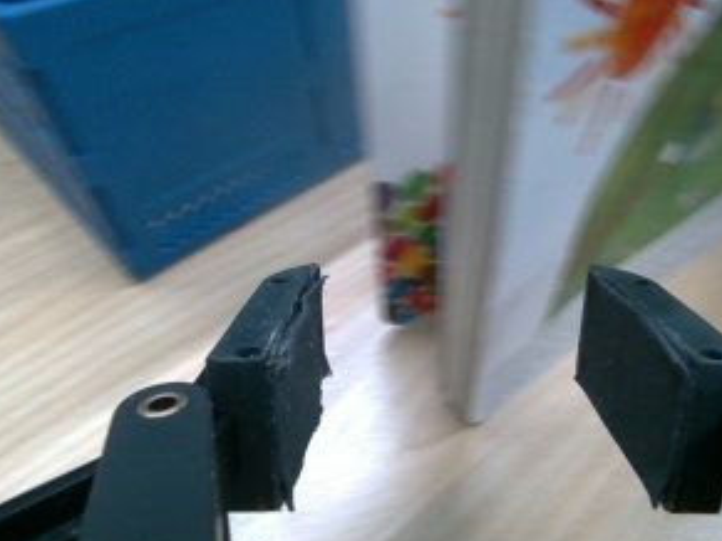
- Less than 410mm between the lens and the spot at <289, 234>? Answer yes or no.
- Yes
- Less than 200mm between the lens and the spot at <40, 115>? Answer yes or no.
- Yes
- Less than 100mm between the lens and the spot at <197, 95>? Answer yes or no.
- No
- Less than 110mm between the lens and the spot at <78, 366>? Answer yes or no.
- No
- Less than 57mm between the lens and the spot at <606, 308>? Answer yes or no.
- No
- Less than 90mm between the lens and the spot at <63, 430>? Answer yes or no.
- No
